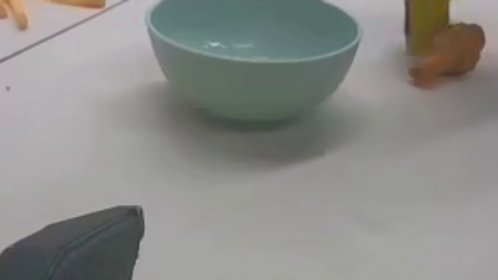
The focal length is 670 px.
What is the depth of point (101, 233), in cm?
8.5
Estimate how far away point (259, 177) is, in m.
0.365
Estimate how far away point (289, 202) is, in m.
0.348
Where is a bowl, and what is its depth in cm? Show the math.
Position in the image: (232, 68)
Endpoints: (154, 45), (348, 66)
Size in pixels = √((348 - 154)² + (66 - 45)²) = 195 px
Physical size ≈ 10.8 cm
Distance = focal length · physical size / size in pixels = 670 · 10.8 / 195 = 37.1 cm
